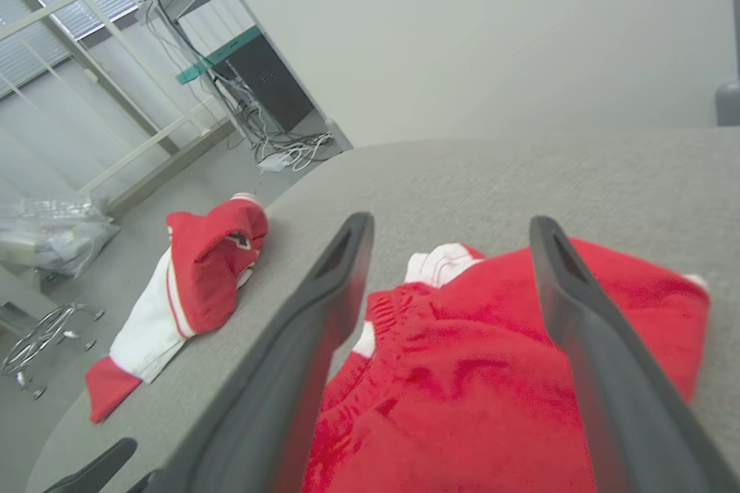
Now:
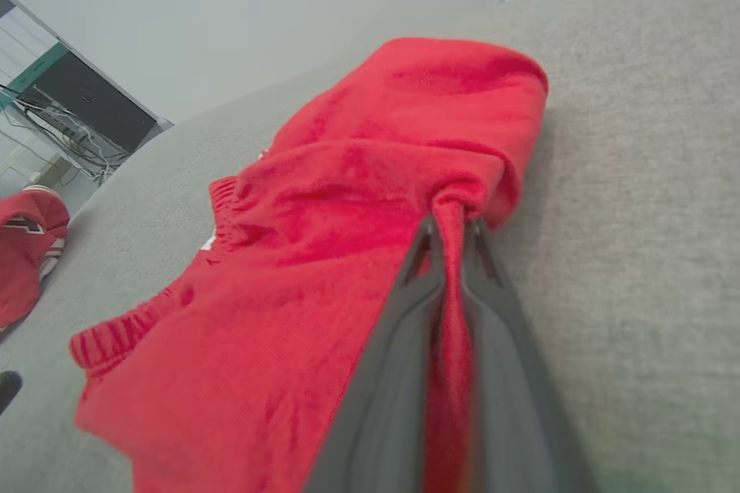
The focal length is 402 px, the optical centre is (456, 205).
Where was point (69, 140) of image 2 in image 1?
[240, 109]
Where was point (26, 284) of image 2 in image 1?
[227, 295]
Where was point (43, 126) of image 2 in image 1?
[225, 94]
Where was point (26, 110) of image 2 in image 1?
[215, 79]
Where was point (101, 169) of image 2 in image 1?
[260, 141]
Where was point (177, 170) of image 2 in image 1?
[381, 222]
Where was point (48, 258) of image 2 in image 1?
[246, 270]
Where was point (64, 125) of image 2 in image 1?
[240, 97]
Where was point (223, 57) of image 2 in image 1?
[403, 80]
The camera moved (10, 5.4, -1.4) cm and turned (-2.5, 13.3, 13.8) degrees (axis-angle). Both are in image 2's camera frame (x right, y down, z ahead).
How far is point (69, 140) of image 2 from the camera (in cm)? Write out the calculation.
Match in image 1: (240, 109)
Lens distortion: too large to triangulate
Depth ≈ 175.7 cm
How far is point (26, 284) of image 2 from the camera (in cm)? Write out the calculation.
Match in image 1: (227, 295)
Lens distortion: too large to triangulate
Depth ≈ 30.6 cm
